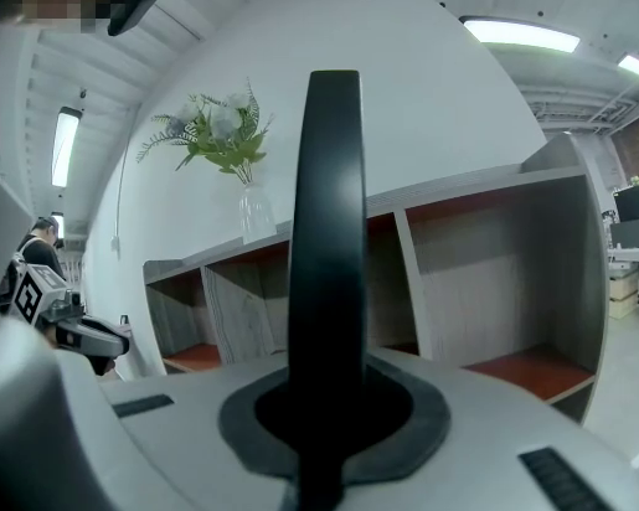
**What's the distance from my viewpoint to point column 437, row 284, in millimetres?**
275 millimetres

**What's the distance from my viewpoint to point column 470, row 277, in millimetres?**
254 millimetres

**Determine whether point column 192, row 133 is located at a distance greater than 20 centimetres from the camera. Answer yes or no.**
yes

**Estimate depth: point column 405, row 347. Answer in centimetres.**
30 centimetres

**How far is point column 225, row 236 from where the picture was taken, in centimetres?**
48 centimetres

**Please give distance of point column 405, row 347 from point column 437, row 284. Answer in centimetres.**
13 centimetres

